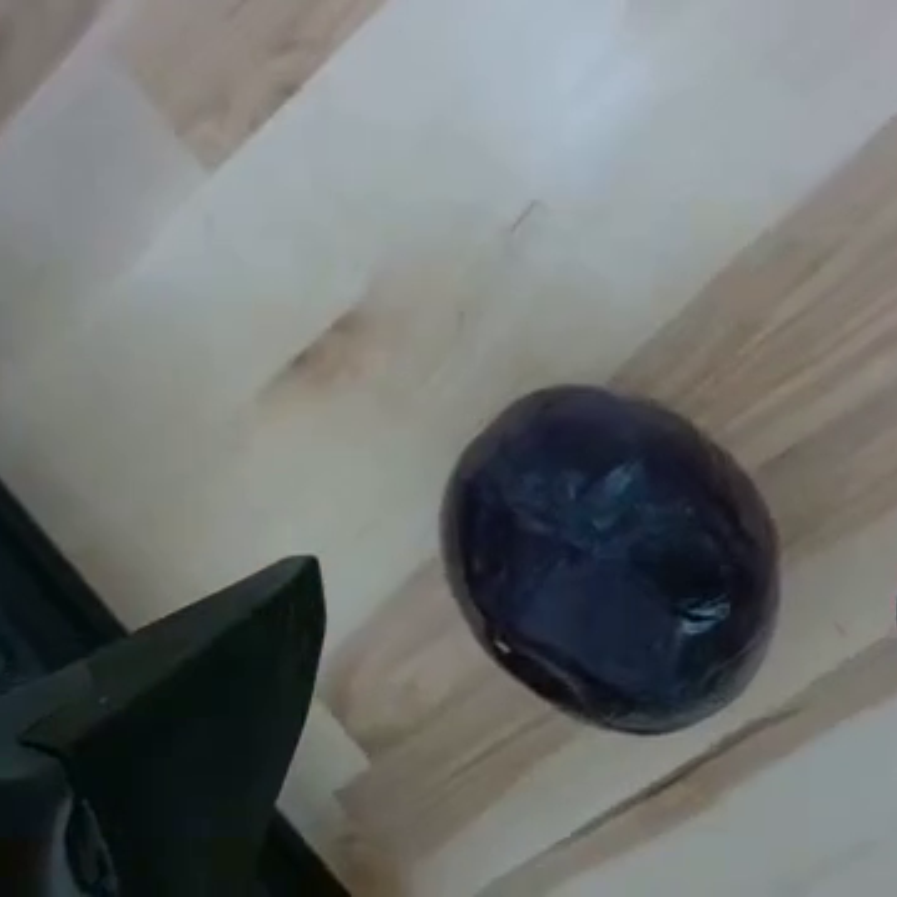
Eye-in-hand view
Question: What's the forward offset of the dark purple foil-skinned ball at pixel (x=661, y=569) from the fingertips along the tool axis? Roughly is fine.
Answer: Approximately 0.04 metres

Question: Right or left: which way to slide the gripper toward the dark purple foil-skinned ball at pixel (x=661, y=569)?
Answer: Right

